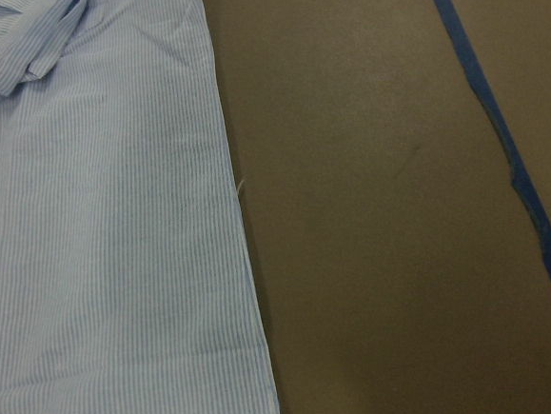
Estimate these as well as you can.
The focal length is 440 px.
Query: For this image, determine the depth of the spot at pixel (164, 296).
A) 4.9 in
B) 9.5 in
Result: B)
Query: Where along the depth axis is the spot at pixel (546, 76), counting from the camera?
A) 9.6 in
B) 5.5 in
C) 3.1 in
Result: A)
Query: Tell me how far it is between the spot at pixel (98, 42) and the spot at pixel (164, 296).
A) 8.1 in
B) 5.3 in
Result: A)
Query: Does the spot at pixel (98, 42) appear deeper in the image than the spot at pixel (413, 177)?
A) No
B) Yes
Result: B)
